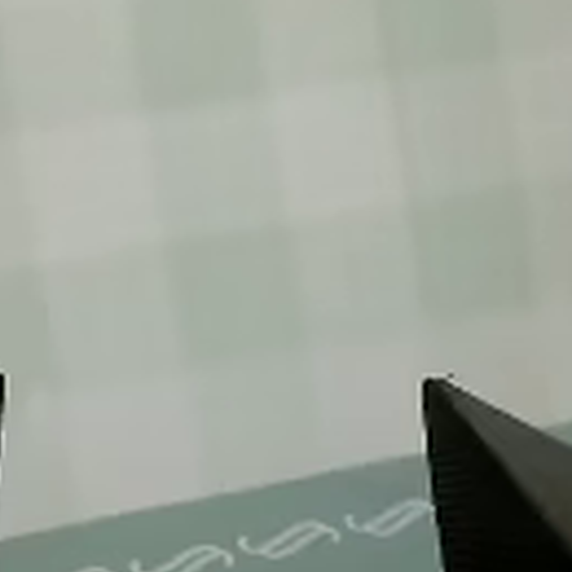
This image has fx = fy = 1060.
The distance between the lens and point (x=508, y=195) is 34 cm.
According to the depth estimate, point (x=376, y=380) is 34 cm from the camera.
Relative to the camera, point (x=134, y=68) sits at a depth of 32 cm.
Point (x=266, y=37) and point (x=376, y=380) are 11 cm apart.
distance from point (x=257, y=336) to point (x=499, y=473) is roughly 23 cm
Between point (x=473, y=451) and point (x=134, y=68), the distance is 23 cm.
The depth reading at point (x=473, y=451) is 11 cm.
